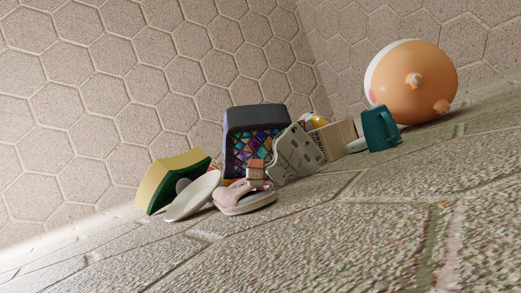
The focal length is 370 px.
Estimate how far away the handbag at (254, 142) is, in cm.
101.3
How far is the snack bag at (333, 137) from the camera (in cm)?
109.5
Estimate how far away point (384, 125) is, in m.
0.878
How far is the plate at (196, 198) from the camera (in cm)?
96.5
